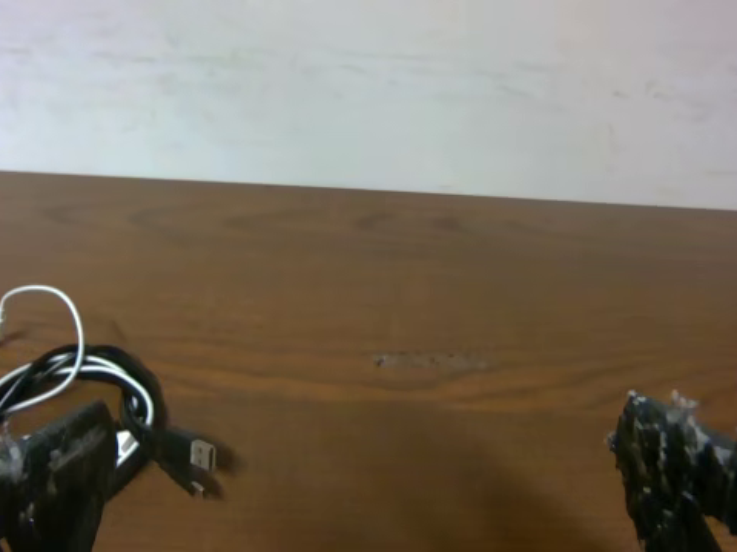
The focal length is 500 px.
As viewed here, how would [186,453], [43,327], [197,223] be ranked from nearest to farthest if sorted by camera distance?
1. [186,453]
2. [43,327]
3. [197,223]

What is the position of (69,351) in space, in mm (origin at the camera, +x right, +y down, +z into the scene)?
(-192, 49, 314)

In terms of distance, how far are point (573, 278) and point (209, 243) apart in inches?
13.56

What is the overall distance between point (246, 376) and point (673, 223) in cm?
50.9

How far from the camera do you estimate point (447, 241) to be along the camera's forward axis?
508 mm

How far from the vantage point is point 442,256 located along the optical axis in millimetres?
480

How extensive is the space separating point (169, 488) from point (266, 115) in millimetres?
419

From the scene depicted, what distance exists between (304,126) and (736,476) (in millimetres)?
549

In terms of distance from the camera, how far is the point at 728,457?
0.07 m

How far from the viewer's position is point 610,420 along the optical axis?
0.32 metres

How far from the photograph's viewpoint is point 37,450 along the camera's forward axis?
0.244 ft

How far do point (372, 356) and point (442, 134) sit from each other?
318 millimetres

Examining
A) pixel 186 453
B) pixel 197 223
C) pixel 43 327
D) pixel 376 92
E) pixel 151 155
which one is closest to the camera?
pixel 186 453

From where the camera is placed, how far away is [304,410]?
311mm

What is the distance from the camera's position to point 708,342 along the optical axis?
1.287 feet

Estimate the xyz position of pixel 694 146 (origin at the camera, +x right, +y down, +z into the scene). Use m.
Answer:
(0.377, -0.150, 0.580)

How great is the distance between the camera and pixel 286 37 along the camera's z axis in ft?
1.70

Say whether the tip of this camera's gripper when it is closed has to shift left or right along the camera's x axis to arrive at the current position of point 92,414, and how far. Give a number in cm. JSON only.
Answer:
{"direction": "left", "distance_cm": 4.7}

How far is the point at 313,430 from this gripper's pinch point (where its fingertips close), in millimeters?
215

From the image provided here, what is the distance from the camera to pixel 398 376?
1.118 feet

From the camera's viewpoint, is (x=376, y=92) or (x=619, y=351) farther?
(x=376, y=92)

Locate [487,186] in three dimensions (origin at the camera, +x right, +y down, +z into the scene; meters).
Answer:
(0.143, -0.108, 0.602)

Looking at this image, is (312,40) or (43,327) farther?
(312,40)

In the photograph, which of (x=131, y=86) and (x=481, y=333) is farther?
(x=131, y=86)

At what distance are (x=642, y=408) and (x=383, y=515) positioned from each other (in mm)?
199

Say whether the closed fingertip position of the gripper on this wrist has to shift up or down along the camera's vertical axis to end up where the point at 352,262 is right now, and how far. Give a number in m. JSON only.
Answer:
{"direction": "up", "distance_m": 0.046}

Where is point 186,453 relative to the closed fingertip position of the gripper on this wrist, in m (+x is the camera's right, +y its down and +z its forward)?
(-0.092, 0.058, 0.161)
